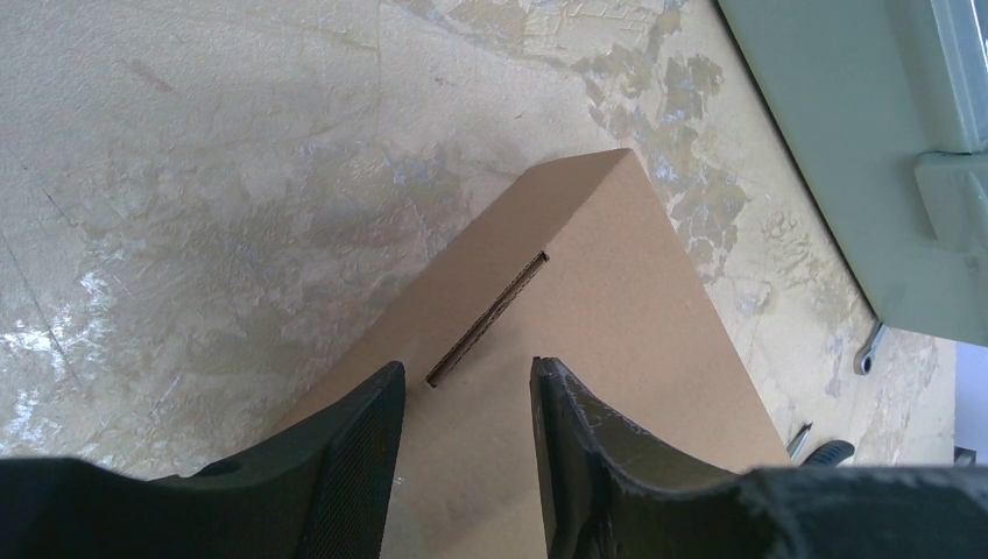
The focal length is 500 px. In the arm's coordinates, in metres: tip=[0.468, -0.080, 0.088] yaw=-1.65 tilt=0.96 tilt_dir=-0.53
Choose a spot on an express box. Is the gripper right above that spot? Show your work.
Express box: at (628, 349)
Going straight down, the gripper lands at: (459, 361)
Error right in the picture ~ 0.075 m
Error up in the picture ~ -0.002 m
Picture right, in the arm's axes = (cos(yaw), sin(yaw)) = (cos(-1.65), sin(-1.65)) = (-0.079, -0.997)
Picture up, in the arm's axes = (-sin(yaw), cos(yaw)) = (0.997, -0.079)
Move = error right * picture right + error up * picture up = 0.075 * (-0.079, -0.997) + (-0.002) * (0.997, -0.079) = (-0.008, -0.075) m
Target = tip + move = (0.468, -0.080) + (-0.008, -0.075) = (0.460, -0.155) m
Length of the move = sqrt((-0.008)**2 + (-0.075)**2) = 0.075 m
Lined up (within 0.02 m)? 0.075 >= 0.02, so no
